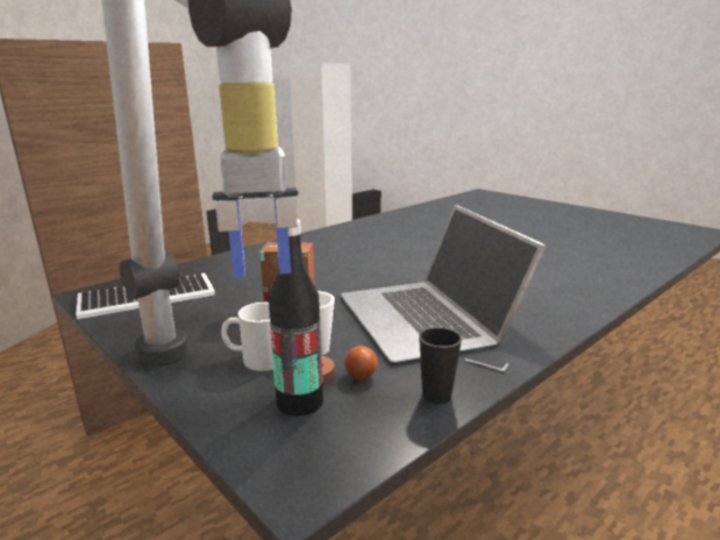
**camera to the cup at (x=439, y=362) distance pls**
0.784 m

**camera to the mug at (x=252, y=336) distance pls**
0.892 m

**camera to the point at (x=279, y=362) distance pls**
0.764 m

